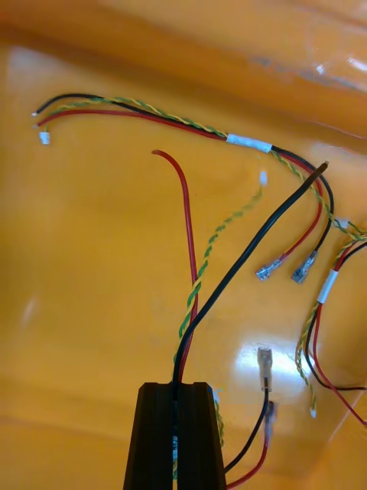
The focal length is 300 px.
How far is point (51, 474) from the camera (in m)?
0.220
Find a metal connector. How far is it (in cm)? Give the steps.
Pixel: (300, 274)
Edge pixels: (296, 281), (314, 250)
Apparent span = sqrt((314 - 296)^2 + (281 - 250)^2) = 36 px
Physical span: about 2.2 cm
Depth = focal length * physical span / apparent span = 300 * 2.2 / 36 = 18.3 cm
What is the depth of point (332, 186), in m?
0.169
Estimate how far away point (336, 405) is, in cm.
23.1
